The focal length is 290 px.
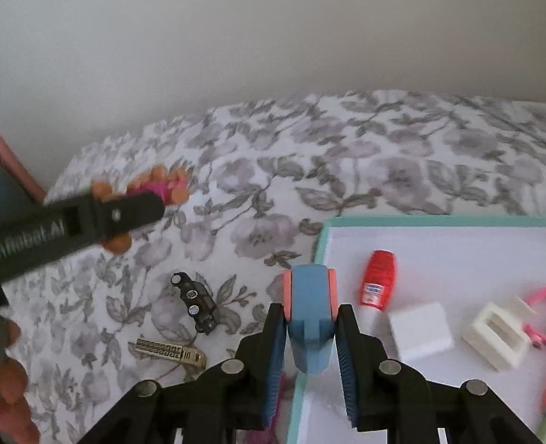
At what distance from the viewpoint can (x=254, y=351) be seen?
0.089 m

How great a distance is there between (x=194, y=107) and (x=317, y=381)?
1.887 feet

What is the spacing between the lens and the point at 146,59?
51.5 cm

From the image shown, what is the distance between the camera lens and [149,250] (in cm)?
36.4

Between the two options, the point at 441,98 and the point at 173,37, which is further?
the point at 173,37

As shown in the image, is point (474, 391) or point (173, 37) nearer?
point (474, 391)

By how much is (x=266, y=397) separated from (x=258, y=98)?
537mm

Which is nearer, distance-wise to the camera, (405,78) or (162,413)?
(162,413)

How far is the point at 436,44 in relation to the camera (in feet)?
1.108

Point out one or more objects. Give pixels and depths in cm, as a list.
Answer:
- white block [421, 329]: 17.8 cm
- ridged brass key [168, 351]: 24.9 cm
- blue-and-coral case [309, 317]: 10.7 cm
- red ribbed tube [377, 278]: 22.0 cm
- small black toy car [196, 302]: 25.8 cm

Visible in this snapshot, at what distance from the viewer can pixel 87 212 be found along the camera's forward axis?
0.086m

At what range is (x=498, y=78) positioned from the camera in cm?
32.7

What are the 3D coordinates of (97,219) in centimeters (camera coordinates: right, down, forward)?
(-6.6, -0.2, 9.4)

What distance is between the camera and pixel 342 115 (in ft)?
1.293

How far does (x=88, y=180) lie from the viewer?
1.930 feet

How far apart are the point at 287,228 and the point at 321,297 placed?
19.9 centimetres

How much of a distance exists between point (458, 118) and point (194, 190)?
1.241 feet

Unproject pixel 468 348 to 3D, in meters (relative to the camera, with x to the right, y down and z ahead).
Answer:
(0.153, 0.100, 0.174)
